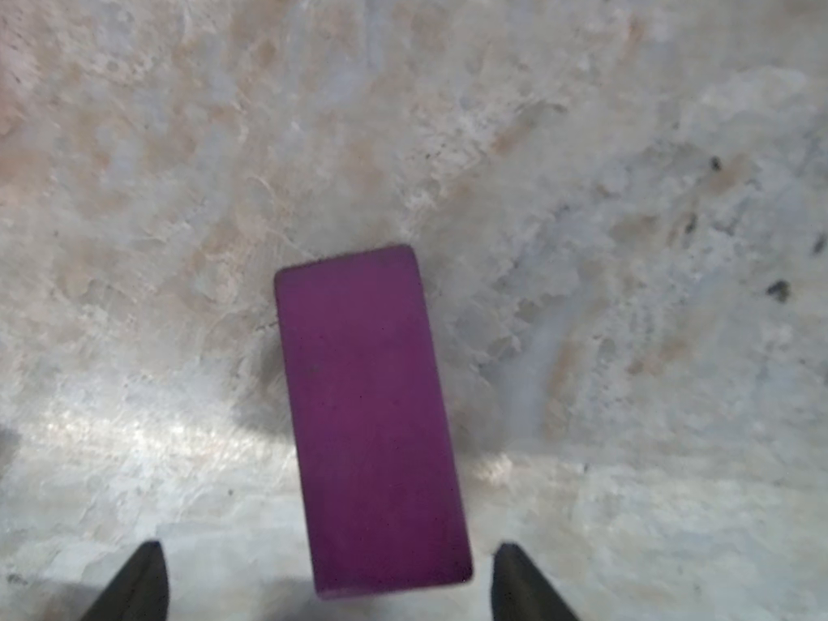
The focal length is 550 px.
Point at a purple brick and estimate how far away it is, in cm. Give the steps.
Location: (368, 412)
Edge pixels: (294, 432), (445, 412)
Apparent span = √((445 - 294)² + (432 - 412)²) = 152 px
Physical span ≈ 2.7 cm
Depth = focal length × physical span / apparent span = 550 × 2.7 / 152 = 9.8 cm
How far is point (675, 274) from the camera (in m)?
0.106
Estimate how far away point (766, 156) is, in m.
0.101
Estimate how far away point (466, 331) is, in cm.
11.1
